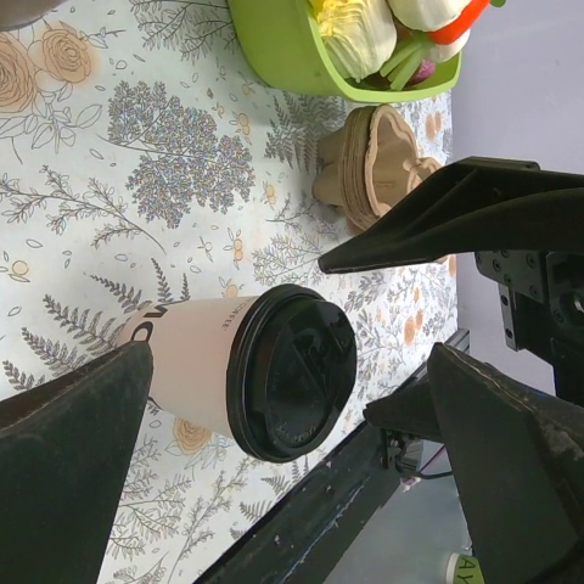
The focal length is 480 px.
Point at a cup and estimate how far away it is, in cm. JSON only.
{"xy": [257, 370], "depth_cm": 21.2}
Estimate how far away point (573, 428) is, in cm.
8.2
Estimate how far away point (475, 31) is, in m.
0.776
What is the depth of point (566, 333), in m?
0.202
